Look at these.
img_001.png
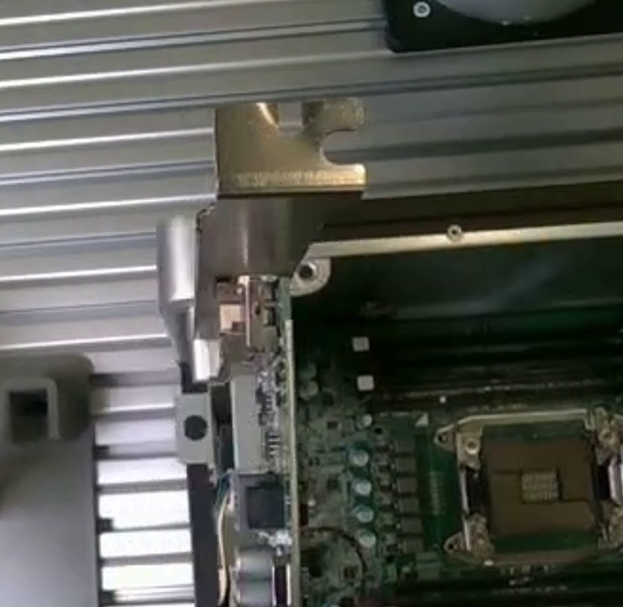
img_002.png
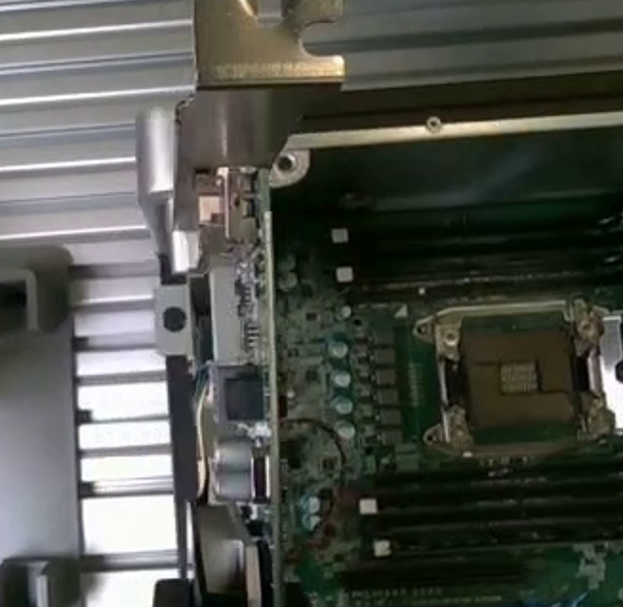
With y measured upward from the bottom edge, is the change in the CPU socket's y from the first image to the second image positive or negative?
Positive

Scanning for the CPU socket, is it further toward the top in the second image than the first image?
Yes

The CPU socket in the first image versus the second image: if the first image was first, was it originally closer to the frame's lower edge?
Yes

